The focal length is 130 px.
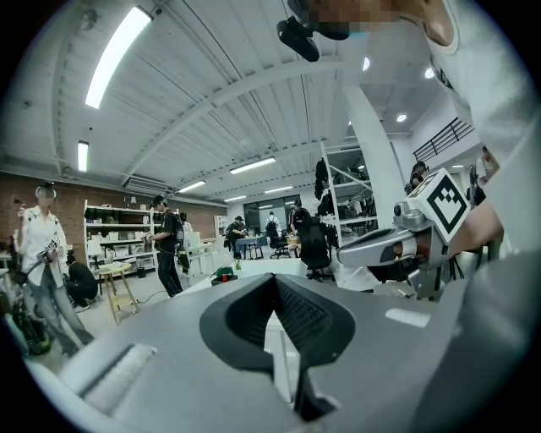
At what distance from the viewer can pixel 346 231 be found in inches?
87.10

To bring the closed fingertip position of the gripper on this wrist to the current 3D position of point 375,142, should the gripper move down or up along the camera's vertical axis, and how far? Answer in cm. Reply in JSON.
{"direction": "up", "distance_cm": 71.5}

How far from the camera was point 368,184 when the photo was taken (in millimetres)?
1221

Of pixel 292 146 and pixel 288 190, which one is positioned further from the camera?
pixel 288 190

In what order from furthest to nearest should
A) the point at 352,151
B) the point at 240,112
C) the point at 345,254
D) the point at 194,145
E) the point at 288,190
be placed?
the point at 288,190, the point at 194,145, the point at 240,112, the point at 352,151, the point at 345,254

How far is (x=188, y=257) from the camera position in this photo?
2.169 meters

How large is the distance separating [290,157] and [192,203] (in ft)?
13.047

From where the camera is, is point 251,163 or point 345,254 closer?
point 345,254

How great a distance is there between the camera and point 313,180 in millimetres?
4275

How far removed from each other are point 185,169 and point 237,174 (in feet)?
5.018

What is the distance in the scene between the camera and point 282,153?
283.6 cm

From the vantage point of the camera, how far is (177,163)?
2.595m

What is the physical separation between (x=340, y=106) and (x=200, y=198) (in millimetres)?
5116

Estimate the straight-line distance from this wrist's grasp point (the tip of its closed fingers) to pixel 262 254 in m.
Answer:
4.057

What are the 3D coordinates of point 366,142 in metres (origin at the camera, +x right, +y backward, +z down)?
(0.972, -1.032, -0.737)

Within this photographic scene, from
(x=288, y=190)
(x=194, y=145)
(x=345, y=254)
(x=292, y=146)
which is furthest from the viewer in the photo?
(x=288, y=190)

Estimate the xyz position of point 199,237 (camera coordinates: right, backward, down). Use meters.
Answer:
(-1.631, -2.605, 0.521)

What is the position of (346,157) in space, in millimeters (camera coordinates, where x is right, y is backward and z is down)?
(964, -1442, -733)

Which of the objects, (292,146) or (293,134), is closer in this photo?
(293,134)

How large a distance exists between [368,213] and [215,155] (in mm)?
3109

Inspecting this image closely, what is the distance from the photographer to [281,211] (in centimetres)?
455.5

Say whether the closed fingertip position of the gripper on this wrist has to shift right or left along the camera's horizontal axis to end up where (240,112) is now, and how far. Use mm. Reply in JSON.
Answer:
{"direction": "left", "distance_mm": 503}

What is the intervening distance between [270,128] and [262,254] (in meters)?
3.421

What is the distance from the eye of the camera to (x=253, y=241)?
3560 mm

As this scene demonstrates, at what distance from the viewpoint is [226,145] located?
2.429 metres

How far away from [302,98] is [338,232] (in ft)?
6.415

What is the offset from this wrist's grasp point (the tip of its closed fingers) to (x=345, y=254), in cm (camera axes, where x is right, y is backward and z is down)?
(9.1, -4.4, 0.1)
